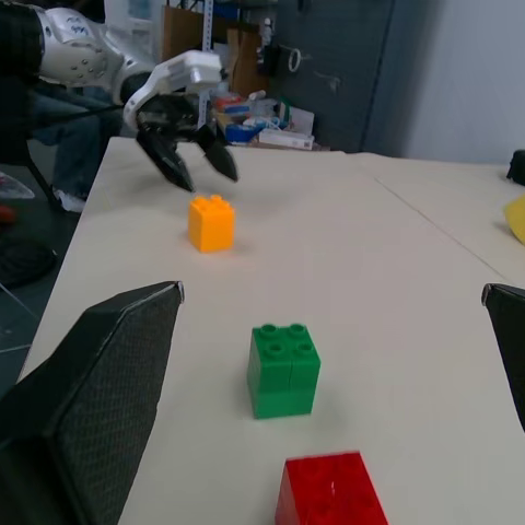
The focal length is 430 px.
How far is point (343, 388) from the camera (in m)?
0.252
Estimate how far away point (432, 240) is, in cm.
47.9
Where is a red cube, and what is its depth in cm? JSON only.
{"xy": [328, 493], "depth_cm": 15.3}
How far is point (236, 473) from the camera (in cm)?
19.3
